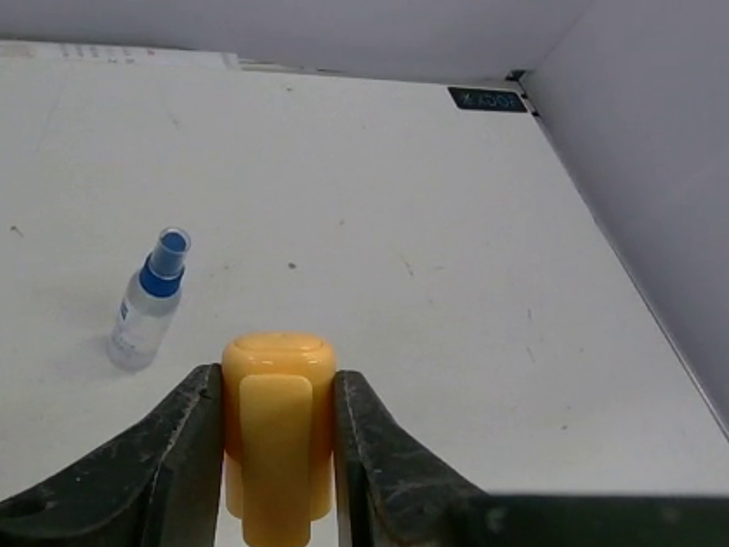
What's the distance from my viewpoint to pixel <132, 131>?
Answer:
21.6 inches
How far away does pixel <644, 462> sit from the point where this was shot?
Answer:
23.9 inches
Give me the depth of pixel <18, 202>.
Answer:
18.3 inches
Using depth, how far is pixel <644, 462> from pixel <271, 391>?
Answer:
22.1 inches
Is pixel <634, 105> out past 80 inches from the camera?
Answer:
no
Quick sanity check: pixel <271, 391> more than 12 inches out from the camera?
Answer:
no
